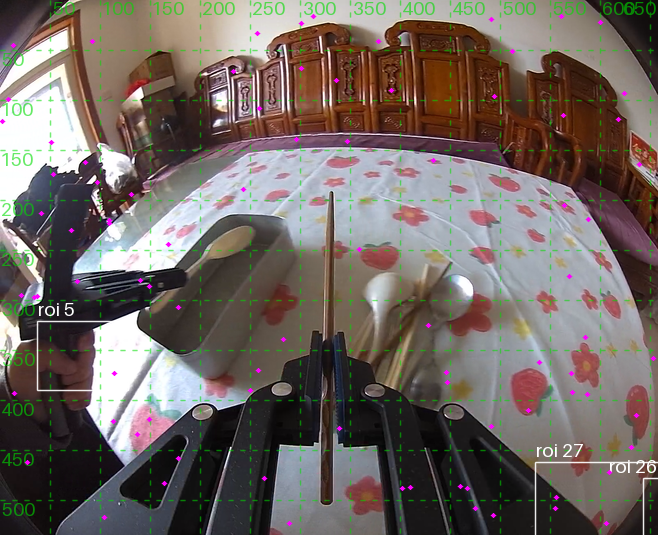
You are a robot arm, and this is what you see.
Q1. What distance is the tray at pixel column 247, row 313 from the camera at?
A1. 24.9 cm or so.

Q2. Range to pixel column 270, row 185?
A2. Pixel column 270, row 185 sits about 52.1 cm away.

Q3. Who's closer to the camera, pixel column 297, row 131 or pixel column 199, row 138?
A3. Pixel column 297, row 131 is nearer the lens.

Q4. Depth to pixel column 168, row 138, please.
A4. Somewhere near 136.7 cm.

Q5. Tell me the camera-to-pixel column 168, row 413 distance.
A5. It's about 19.8 cm away.

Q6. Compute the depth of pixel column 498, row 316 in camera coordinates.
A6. Depth: 22.6 cm.

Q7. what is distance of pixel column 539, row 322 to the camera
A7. About 20.8 cm from the camera.

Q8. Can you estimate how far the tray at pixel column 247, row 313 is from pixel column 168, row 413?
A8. That's roughly 14.3 cm.

